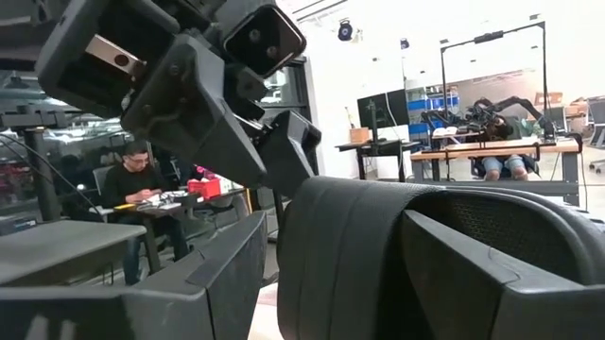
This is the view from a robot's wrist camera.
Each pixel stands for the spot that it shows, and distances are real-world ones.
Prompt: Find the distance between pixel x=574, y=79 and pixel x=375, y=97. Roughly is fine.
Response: 2.6 metres

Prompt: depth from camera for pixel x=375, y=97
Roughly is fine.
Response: 3.0 metres

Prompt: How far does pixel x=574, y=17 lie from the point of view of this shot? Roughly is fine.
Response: 3.5 metres

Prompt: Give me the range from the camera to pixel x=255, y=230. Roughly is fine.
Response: 0.1 metres

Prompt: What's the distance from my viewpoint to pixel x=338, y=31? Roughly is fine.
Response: 5.0 metres

